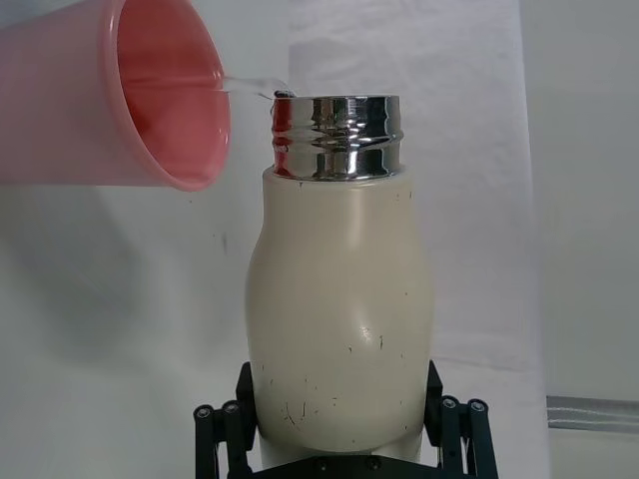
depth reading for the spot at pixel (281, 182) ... 116 mm.
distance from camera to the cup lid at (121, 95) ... 103 mm.
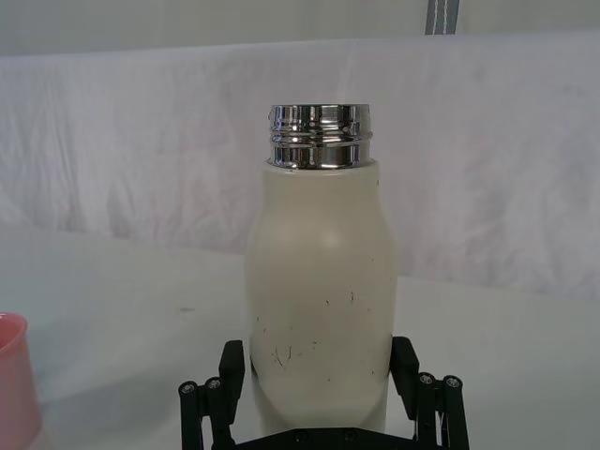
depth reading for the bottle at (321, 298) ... 147 mm.
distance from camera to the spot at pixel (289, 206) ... 136 mm.
